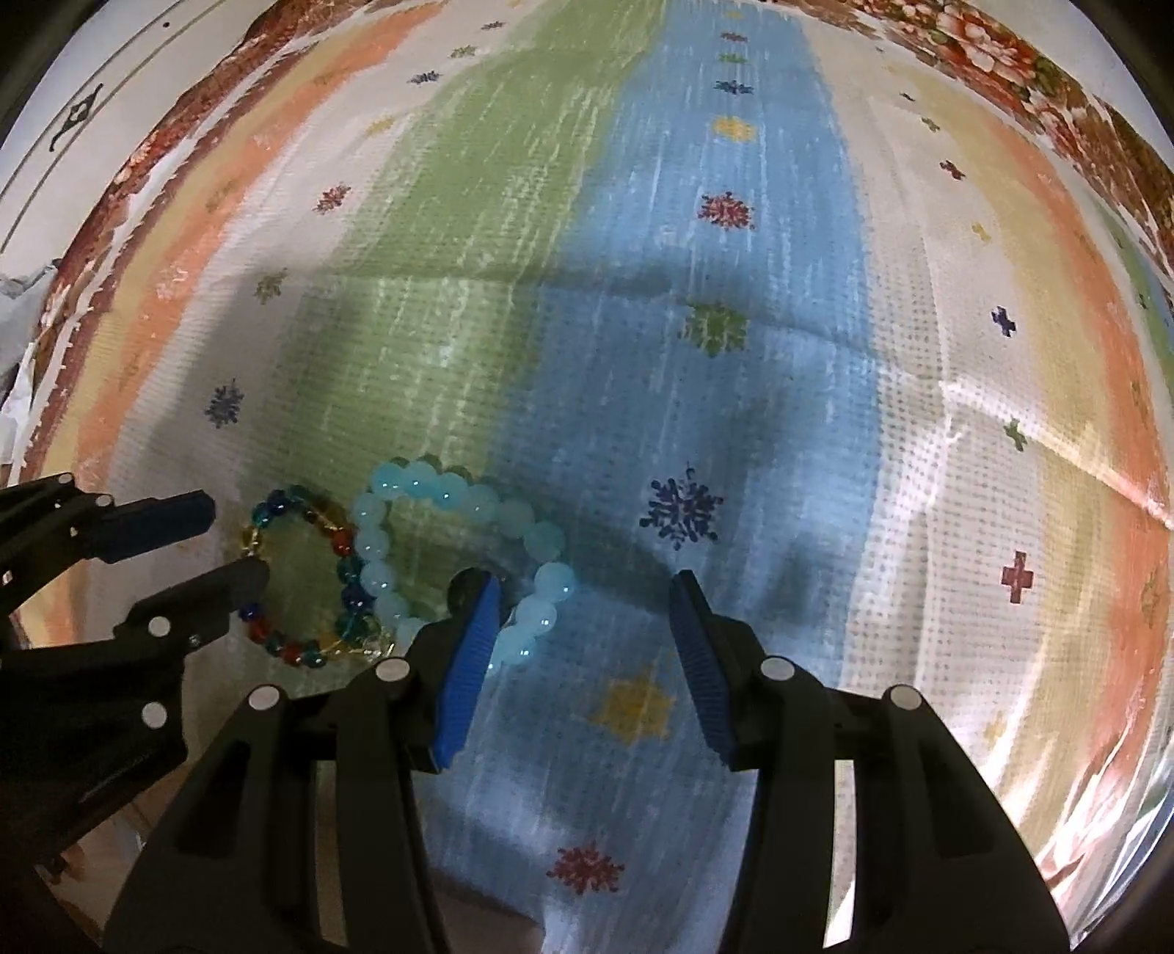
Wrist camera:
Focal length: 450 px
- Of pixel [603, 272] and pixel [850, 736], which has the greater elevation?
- pixel [850, 736]
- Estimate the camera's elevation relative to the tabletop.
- about 126 mm
